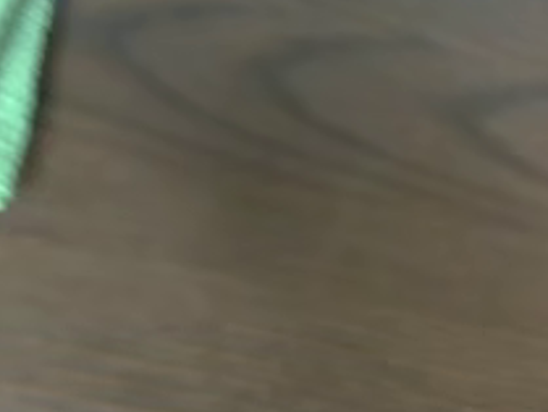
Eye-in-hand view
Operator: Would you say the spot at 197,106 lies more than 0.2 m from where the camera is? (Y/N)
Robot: Y
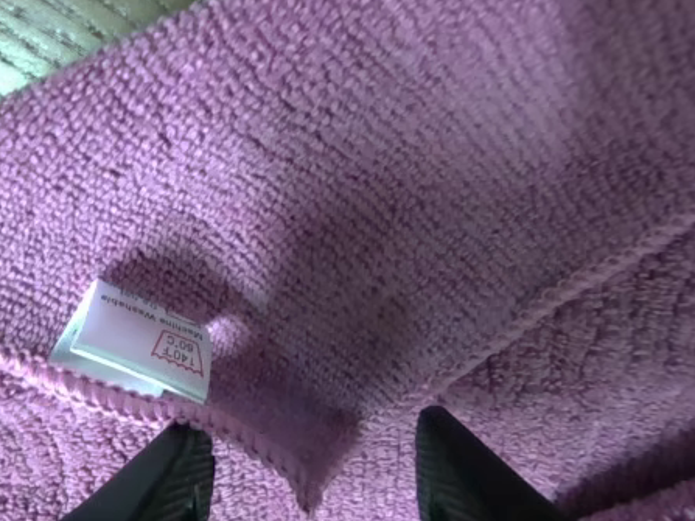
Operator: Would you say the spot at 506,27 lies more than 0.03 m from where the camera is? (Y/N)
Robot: Y
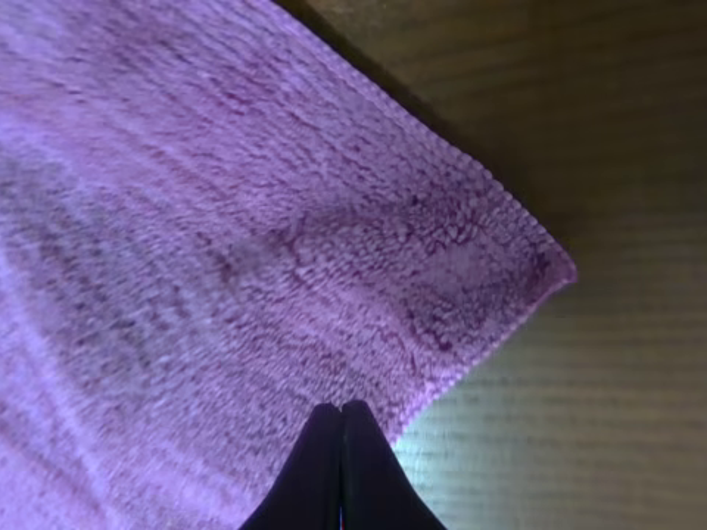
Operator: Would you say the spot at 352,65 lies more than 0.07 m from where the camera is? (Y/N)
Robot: Y
